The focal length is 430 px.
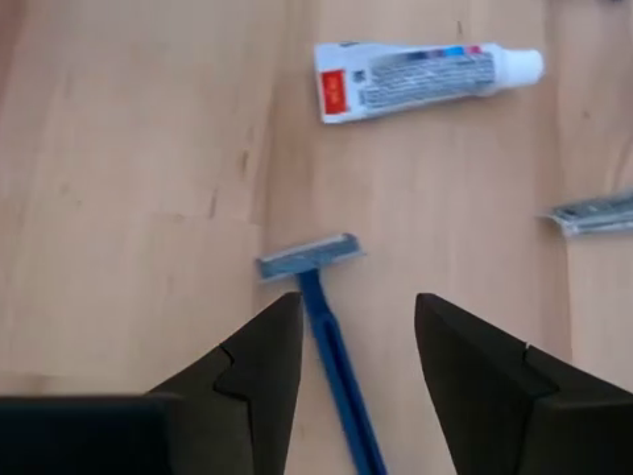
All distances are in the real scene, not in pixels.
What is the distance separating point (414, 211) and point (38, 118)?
163 millimetres

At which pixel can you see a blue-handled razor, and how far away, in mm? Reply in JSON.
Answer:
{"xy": [318, 298], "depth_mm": 172}

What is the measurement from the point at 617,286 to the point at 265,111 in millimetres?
179

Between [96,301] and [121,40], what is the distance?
11.4 centimetres

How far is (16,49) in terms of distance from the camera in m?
0.18

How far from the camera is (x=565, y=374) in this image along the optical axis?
63 millimetres

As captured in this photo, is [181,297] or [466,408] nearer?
[466,408]

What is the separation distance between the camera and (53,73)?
18.2cm

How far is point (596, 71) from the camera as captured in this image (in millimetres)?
217

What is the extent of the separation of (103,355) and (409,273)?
4.92 inches

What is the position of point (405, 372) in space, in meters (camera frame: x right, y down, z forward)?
(0.036, 0.055, 0.172)

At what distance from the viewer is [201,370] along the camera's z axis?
68mm

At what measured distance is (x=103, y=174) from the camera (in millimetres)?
175

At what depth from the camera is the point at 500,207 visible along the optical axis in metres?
0.19

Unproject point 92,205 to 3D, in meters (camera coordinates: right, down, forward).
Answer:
(-0.090, -0.013, 0.172)

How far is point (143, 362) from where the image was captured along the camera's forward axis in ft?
0.53

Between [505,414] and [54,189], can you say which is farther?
[54,189]

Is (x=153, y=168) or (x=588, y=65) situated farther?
(x=588, y=65)
